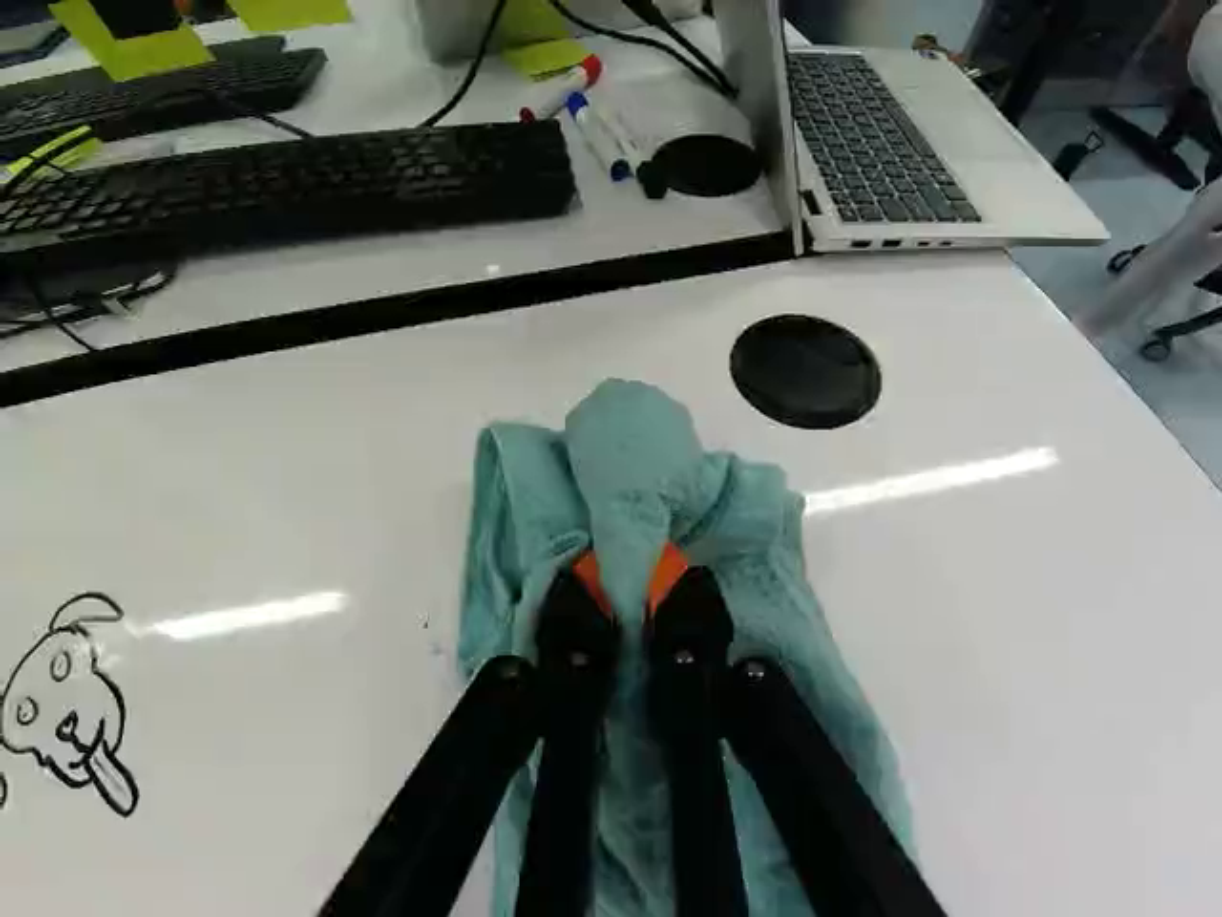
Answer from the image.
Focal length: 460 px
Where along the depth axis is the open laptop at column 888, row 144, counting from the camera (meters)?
0.368 meters

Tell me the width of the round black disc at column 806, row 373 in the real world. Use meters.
0.091 meters

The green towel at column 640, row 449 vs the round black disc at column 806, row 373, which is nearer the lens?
the green towel

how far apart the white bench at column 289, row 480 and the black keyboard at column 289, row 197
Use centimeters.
21.1 centimeters

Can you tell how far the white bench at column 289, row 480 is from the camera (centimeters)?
24.4 centimeters

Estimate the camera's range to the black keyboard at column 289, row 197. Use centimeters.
30.9 centimeters

